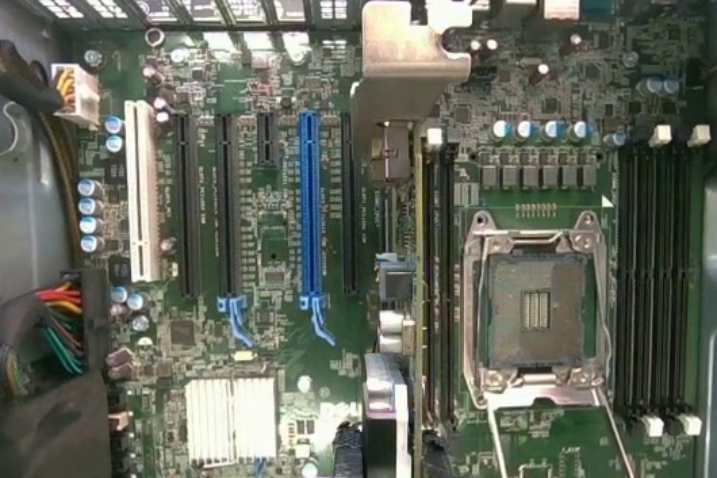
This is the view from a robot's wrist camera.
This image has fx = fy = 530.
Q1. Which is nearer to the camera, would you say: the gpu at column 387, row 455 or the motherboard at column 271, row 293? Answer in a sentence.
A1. Of the two, the gpu at column 387, row 455 and the motherboard at column 271, row 293, the one nearest the camera is the gpu.

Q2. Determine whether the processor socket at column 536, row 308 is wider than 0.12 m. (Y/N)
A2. N.

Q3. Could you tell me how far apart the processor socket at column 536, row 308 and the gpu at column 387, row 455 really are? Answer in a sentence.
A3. The actual distance between the processor socket at column 536, row 308 and the gpu at column 387, row 455 is close to 0.172 m.

